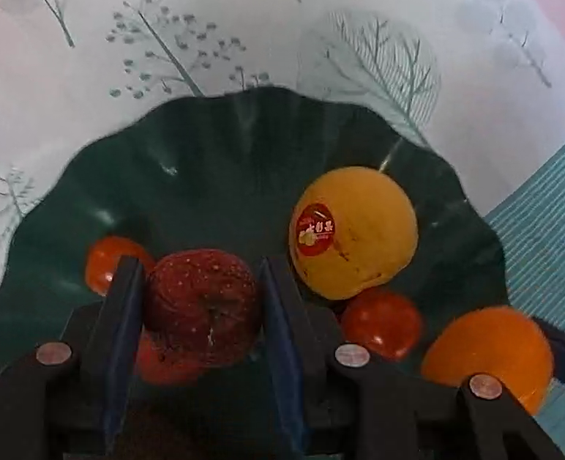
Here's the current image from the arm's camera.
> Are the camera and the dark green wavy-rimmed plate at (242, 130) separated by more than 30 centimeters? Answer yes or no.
no
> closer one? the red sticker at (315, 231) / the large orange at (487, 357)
the large orange
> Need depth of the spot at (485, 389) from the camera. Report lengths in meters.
0.077 meters
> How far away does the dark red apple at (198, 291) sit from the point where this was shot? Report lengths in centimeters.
10.7 centimeters
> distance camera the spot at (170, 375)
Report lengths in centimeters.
16.9 centimeters
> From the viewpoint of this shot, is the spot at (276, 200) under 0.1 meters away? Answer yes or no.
no
